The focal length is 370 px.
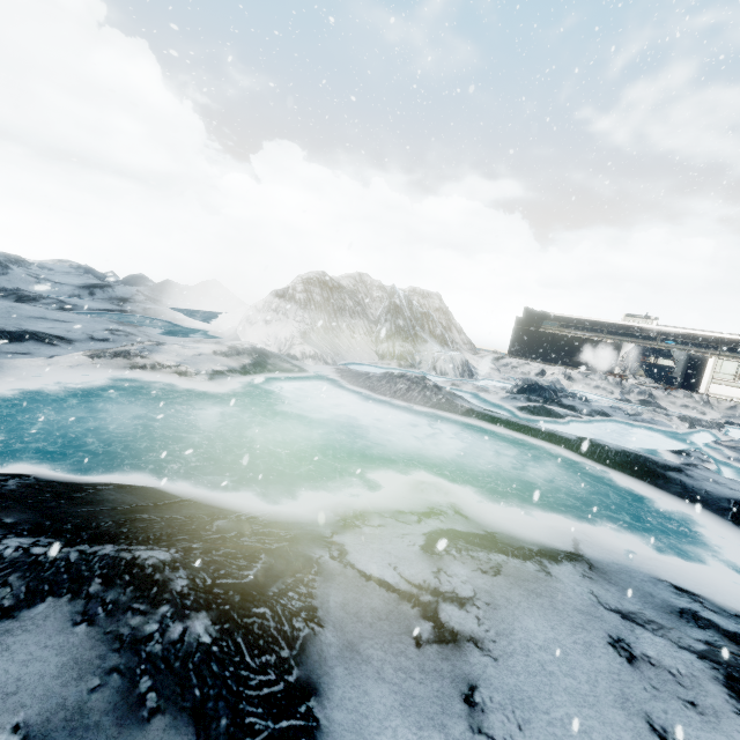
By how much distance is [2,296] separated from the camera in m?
23.5

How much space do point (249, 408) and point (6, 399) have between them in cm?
539

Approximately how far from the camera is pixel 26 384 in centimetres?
935

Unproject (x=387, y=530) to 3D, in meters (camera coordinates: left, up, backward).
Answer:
(-0.26, -2.32, -5.36)

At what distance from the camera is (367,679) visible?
3180 millimetres

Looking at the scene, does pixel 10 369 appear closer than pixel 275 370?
Yes

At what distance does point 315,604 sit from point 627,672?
3.01m

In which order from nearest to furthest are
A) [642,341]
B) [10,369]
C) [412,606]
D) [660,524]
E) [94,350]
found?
[412,606], [660,524], [10,369], [94,350], [642,341]

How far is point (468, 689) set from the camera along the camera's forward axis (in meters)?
3.20

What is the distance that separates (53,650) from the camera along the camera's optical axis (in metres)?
2.42

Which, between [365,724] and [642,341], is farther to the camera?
[642,341]

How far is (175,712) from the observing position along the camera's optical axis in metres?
2.32

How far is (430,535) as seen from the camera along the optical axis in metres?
5.25

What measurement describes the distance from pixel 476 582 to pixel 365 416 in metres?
8.00

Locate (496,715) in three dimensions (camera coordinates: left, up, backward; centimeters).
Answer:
(-103, -281, -301)

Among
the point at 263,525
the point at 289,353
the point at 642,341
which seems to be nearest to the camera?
the point at 263,525

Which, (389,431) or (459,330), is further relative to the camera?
(459,330)

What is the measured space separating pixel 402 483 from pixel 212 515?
12.0ft

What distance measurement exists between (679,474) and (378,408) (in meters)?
8.68

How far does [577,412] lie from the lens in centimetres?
1719

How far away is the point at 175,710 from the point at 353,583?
2093 mm

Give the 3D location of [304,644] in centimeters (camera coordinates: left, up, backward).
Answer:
(57, -240, -323)

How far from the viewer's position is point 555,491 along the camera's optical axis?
8.62 meters
